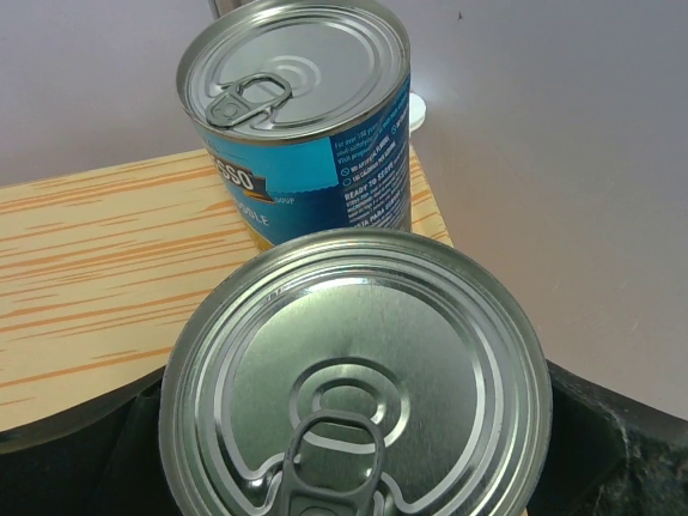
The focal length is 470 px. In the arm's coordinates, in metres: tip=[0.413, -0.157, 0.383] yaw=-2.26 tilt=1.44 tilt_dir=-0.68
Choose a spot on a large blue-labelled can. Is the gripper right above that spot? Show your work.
Large blue-labelled can: at (294, 86)
Going straight down, the gripper lands at: (359, 351)
Gap right in the image ≈ -0.021 m
Gap up in the image ≈ 0.087 m
Image right, in the arm's axes = (cos(yaw), sin(yaw)) = (cos(-2.26), sin(-2.26)) = (-0.636, -0.772)
Image up, in the arm's axes = (-sin(yaw), cos(yaw)) = (0.772, -0.636)
Move = gap right × image right + gap up × image up = -0.021 × (-0.636, -0.772) + 0.087 × (0.772, -0.636) = (0.081, -0.039) m
Goal = tip + move = (0.413, -0.157) + (0.081, -0.039) = (0.494, -0.196) m
Length of the move = √(0.081² + (-0.039)²) = 0.090 m
Lined up (within 0.02 m)? 0.090 ≥ 0.02, so no
